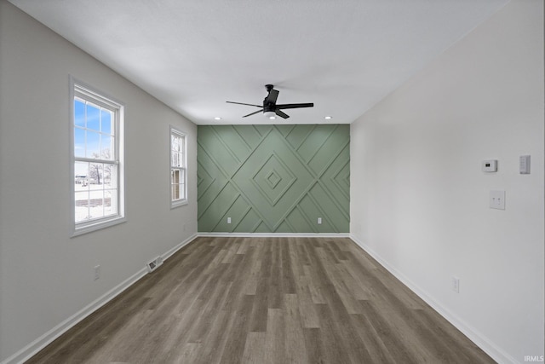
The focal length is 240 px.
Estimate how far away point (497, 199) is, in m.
1.786
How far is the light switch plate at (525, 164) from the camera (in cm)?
159.0
